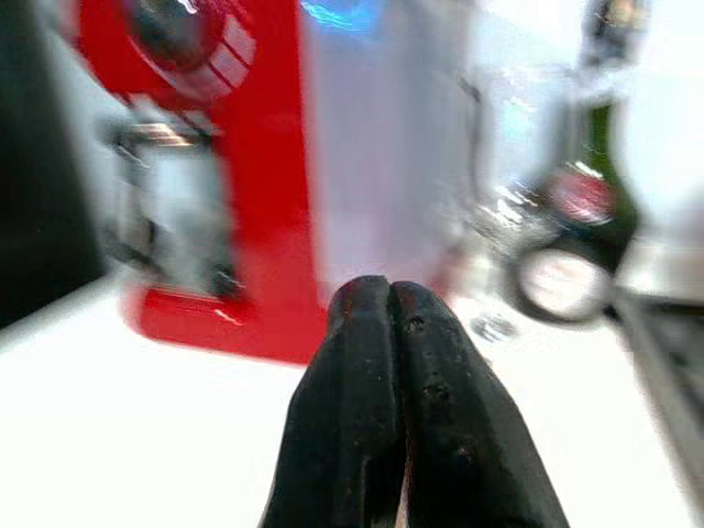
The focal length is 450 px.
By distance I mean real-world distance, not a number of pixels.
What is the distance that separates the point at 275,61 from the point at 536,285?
242mm

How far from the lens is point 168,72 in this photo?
0.248m

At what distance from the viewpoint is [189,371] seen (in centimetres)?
31.3

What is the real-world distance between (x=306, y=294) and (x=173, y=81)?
0.147 m

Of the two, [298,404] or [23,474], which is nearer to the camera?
[298,404]

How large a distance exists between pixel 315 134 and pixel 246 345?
158mm

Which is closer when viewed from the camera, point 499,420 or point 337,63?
point 499,420

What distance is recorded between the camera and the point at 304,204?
0.846ft

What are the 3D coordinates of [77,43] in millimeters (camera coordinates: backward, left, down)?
(-258, 160, -126)

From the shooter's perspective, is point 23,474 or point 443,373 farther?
point 23,474

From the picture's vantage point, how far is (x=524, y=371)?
310 mm

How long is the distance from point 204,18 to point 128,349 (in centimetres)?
24.3

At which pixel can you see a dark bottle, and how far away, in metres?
[587, 208], 0.309 metres

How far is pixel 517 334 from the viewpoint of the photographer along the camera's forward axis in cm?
34.5

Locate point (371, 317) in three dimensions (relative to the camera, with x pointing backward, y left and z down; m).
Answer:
(-0.079, -0.004, 0.010)

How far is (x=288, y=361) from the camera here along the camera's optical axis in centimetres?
30.9

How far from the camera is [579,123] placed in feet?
1.011

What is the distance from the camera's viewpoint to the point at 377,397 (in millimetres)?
62
